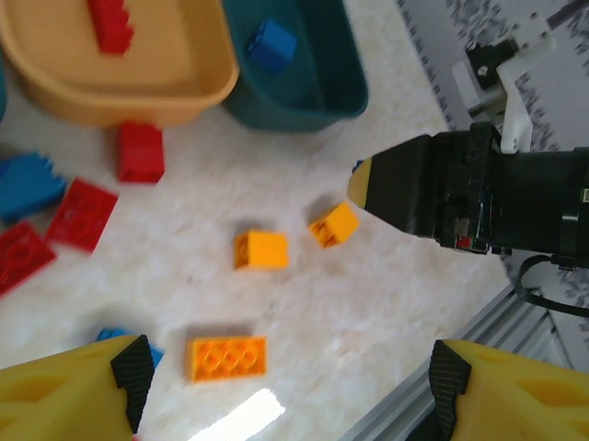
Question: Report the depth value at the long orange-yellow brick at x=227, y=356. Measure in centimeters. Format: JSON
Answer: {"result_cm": 29.5}

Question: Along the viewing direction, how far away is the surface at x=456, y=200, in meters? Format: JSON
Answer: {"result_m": 0.192}

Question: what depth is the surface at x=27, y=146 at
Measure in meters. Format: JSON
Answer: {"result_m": 0.267}

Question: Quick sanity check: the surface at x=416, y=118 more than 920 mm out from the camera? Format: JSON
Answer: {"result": false}

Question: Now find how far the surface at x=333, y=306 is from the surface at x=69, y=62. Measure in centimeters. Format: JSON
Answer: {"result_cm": 32.9}

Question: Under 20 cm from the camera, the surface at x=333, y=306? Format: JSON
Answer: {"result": false}

